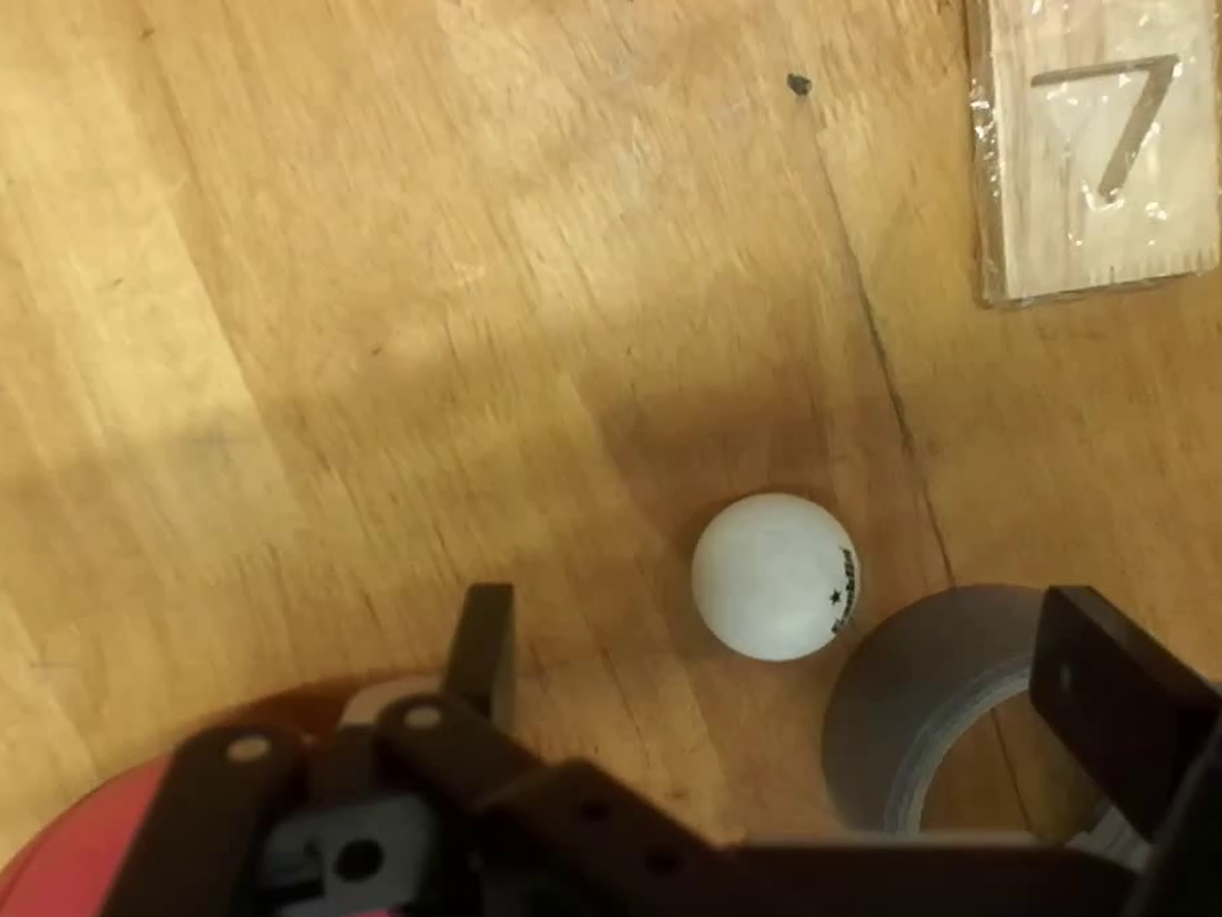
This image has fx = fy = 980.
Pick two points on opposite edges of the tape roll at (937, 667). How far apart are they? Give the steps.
True span ≈ 7.1 cm
Opposite edges: (837, 808), (1002, 586)
Apparent span = √((1002 - 837)² + (808 - 586)²) = 277 px
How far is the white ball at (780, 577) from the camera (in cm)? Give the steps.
True span ≈ 3.9 cm
Opposite edges: (692, 577), (859, 577)
Apparent span = 859 - 692 = 167 px
Depth = focal length × true span / apparent span = 980 × 3.9 / 167 = 22.9 cm
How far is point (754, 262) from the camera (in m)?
0.24
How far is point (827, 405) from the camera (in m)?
0.25
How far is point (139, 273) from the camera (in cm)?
23.4
